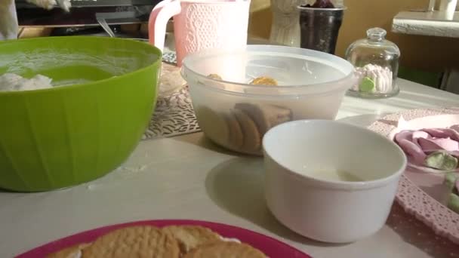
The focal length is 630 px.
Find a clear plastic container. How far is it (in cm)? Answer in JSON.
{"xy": [263, 102], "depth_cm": 69.2}
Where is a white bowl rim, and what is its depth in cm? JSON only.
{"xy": [336, 182], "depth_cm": 55.4}
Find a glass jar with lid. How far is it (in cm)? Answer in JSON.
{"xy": [374, 65], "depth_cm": 94.2}
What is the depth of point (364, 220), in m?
0.57
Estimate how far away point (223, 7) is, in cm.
94.0
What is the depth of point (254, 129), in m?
0.69
